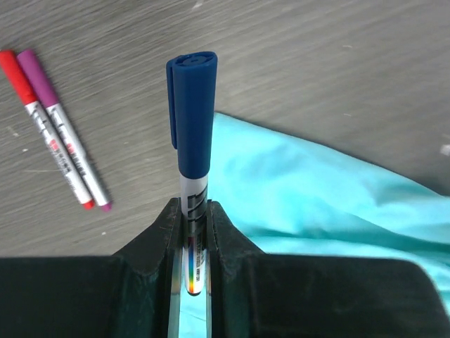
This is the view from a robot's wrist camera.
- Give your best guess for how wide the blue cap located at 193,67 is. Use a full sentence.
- A gripper closing on the blue cap located at 193,67 needs an opening of about 1.3 centimetres.
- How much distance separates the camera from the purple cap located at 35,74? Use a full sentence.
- The scene depth at the purple cap located at 35,74 is 22.4 centimetres.
